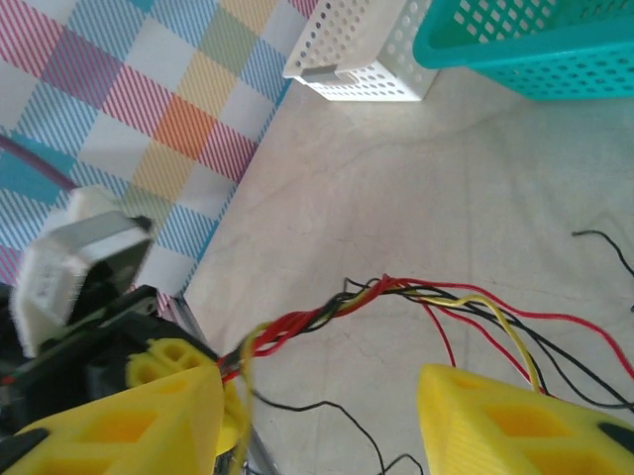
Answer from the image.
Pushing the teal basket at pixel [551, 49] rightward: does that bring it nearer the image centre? No
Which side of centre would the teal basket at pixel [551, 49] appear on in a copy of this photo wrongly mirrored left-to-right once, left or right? Left
